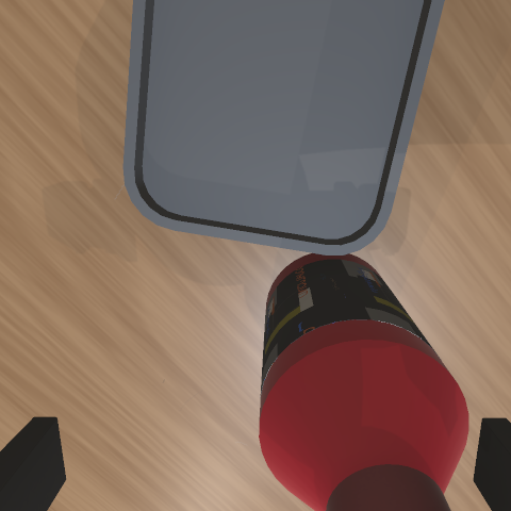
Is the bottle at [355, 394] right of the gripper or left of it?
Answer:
Right for the bottle at [355, 394].
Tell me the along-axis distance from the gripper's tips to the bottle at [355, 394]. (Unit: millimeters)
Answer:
About 14 millimeters along the axis.
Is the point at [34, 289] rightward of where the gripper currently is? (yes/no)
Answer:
No.
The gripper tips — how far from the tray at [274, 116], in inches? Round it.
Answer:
approx 6 inches
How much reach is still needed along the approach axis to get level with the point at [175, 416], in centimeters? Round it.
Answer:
It's 13 centimeters.
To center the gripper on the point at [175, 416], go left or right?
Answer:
Left, that's it.
